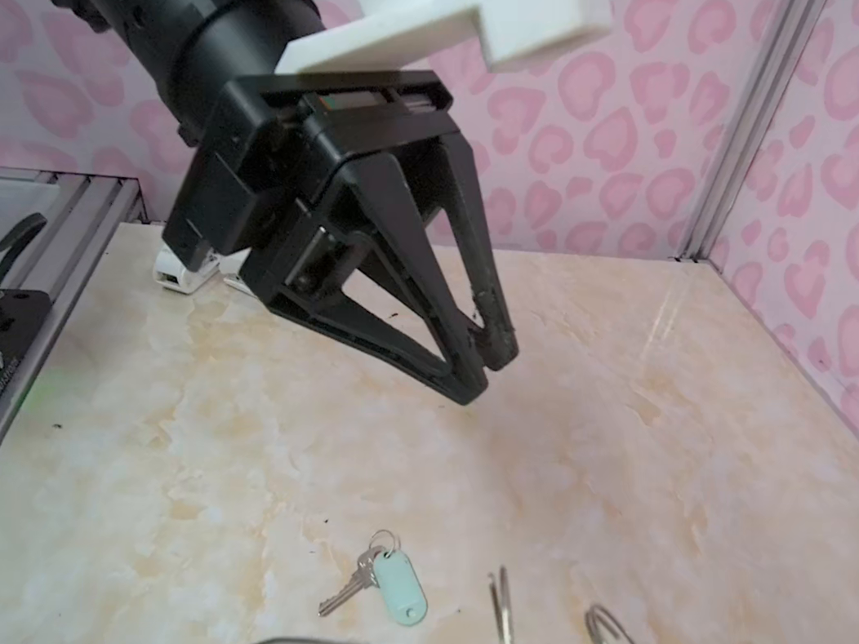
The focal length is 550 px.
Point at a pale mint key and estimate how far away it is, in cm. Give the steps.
Position in the image: (395, 572)
Opposite edges: (385, 554), (415, 623)
Size in the image = sqrt((415 - 385)^2 + (623 - 554)^2) = 75 px
True size ≈ 4.5 cm
Depth = focal length * true size / size in the image = 550 * 4.5 / 75 = 33.0 cm
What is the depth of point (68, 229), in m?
0.53
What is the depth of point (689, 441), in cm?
49.5
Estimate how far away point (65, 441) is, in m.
0.37
